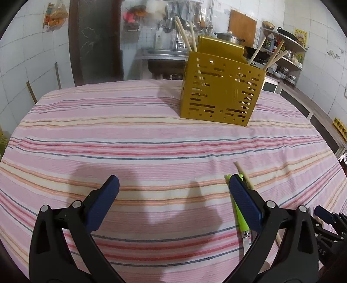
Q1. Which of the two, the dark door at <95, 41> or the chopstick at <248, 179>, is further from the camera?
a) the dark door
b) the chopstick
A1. a)

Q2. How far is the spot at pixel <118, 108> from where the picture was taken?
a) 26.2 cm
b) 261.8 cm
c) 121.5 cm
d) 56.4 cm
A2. a)

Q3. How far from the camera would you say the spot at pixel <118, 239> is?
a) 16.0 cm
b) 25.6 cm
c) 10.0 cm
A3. c)

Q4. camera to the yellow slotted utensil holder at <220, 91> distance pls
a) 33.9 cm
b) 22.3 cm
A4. b)

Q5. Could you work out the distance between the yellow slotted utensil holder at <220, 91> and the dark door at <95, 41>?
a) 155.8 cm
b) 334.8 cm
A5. a)

